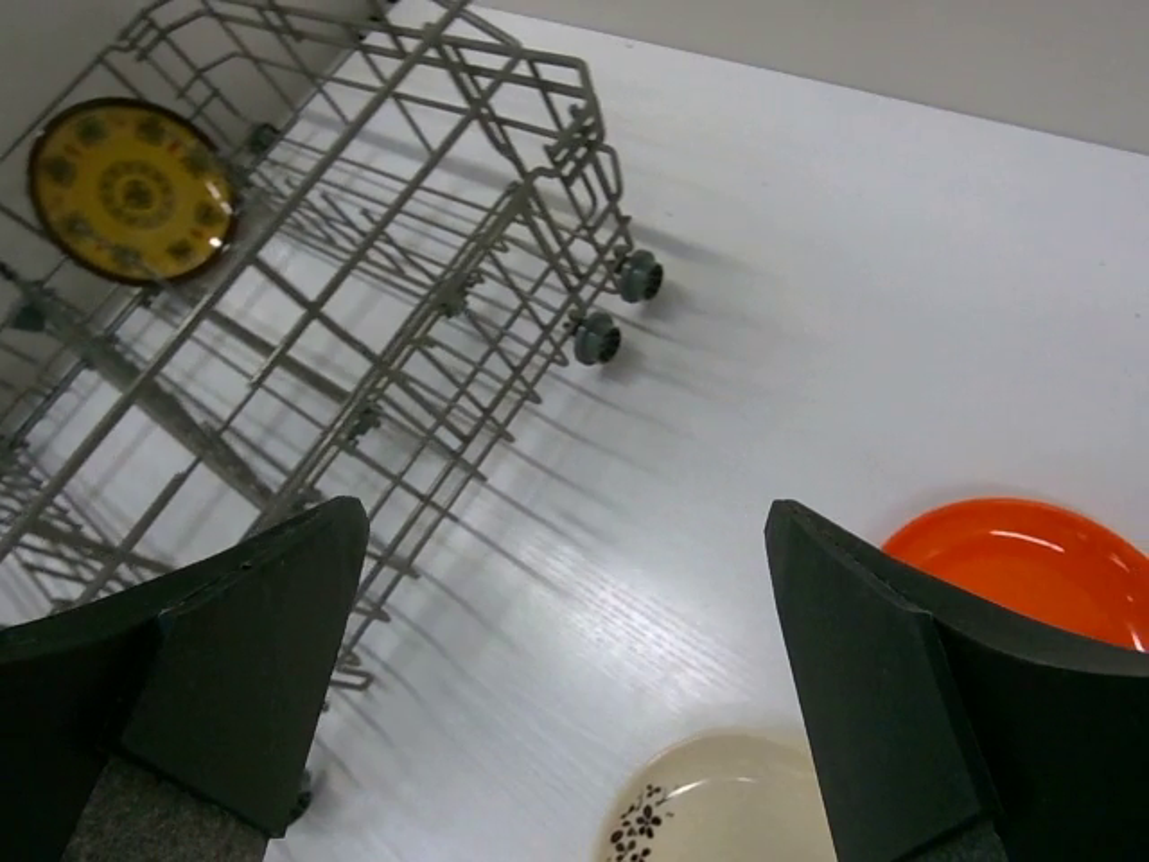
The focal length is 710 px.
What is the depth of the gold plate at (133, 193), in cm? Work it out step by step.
Real span ≈ 14.7 cm
Opposite edges: (131, 99), (131, 282)
Span in pixels = 282 − 99 = 183 px
Depth = focal length × real span / span in pixels = 710 × 14.7 / 183 = 57.0 cm
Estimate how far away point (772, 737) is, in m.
0.360
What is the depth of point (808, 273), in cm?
46.5
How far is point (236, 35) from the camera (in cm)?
64.4
